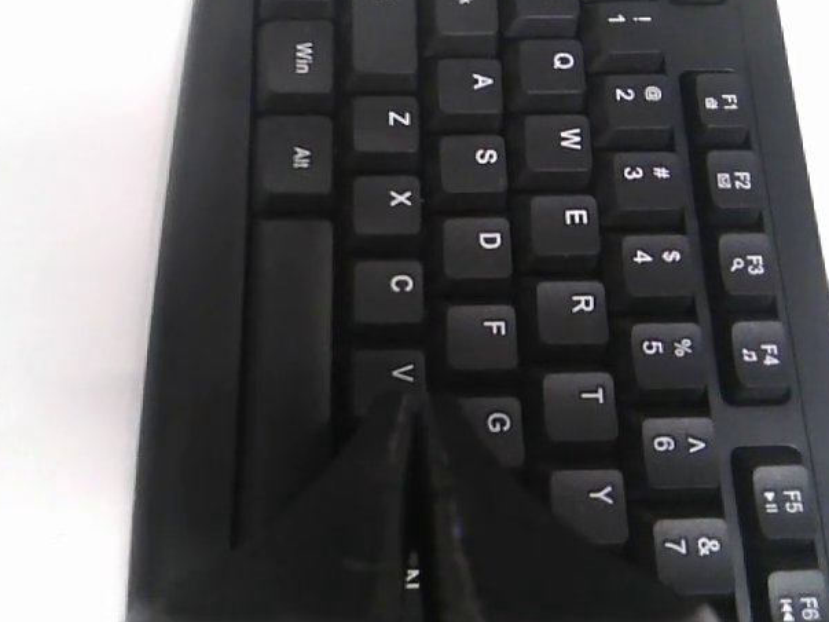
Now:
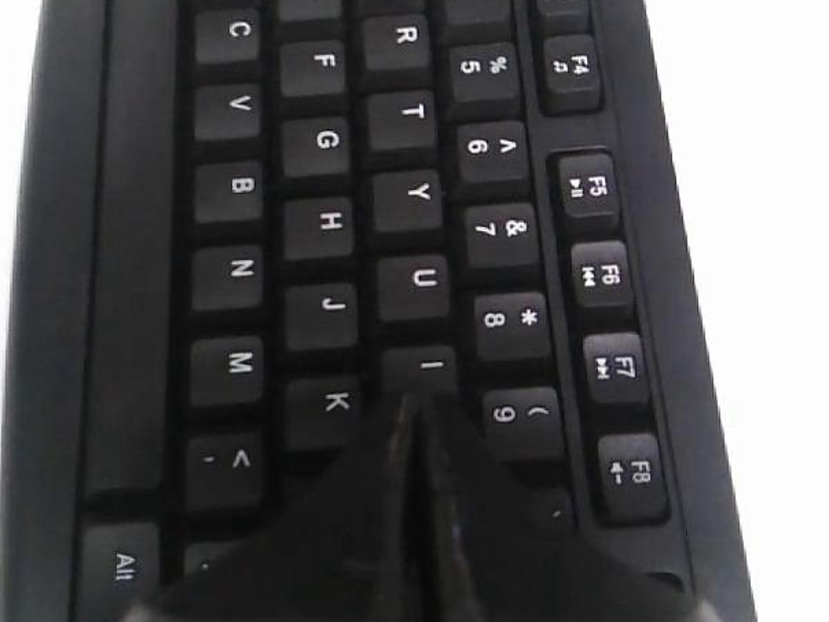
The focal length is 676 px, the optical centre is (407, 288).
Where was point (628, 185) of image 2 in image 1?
[821, 496]
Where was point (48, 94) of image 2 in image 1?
[181, 337]
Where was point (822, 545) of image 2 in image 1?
out of view
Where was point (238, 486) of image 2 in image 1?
out of view
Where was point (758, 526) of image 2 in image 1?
out of view
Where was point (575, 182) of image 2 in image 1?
[769, 495]
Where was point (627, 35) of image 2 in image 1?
[812, 317]
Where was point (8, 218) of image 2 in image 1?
[122, 467]
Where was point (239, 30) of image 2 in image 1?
[401, 285]
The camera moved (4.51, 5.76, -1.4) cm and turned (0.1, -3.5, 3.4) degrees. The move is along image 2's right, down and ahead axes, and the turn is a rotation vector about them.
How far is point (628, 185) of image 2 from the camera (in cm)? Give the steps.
In image 1: (821, 496)
Lens distortion: small
With the camera's turn undone = (821, 496) rotated by (-0.1, 3.5, -3.4) degrees = (893, 479)
Disparity in y = 479 - 185 = 294 px
Pixels from centre = 479 - 288 = 191 px
Depth = (focal length × move down - pixels from centre × move ahead) / disparity = (676 × 5.76 - 191 × (-1.4)) / 294 = (3893.76 - (-267.4)) / 294 = 4161.16 / 294 = 14.2 cm
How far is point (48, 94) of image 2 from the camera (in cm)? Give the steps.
In image 1: (181, 337)
Lens distortion: small
With the camera's turn undone = (181, 337) rotated by (-0.1, 3.5, -3.4) degrees = (229, 349)
Disparity in y = 349 - 94 = 255 px
Pixels from centre = 349 - 288 = 61 px
Depth = (focal length × move down - pixels from centre × move ahead) / disparity = (676 × 5.76 - 61 × (-1.4)) / 255 = (3893.76 - (-85.4)) / 255 = 3979.16 / 255 = 15.6 cm
